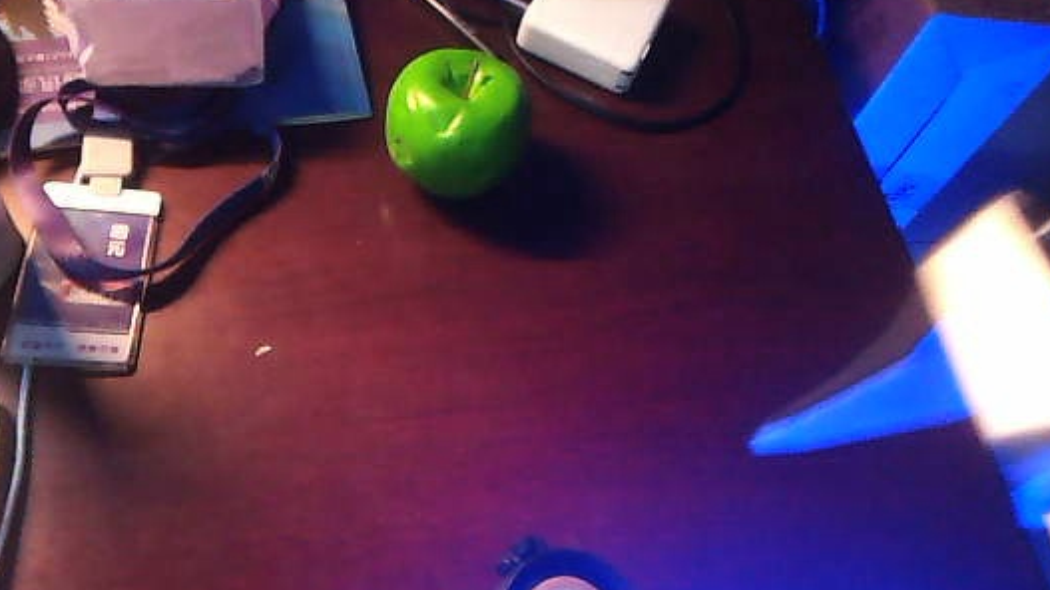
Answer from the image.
### As the frame is displayed, does the white charger located at [592, 16] sit down or up from the green apple located at [457, 128]?
up

### Is the green apple located at [457, 128] more than 1 inch wide?
yes

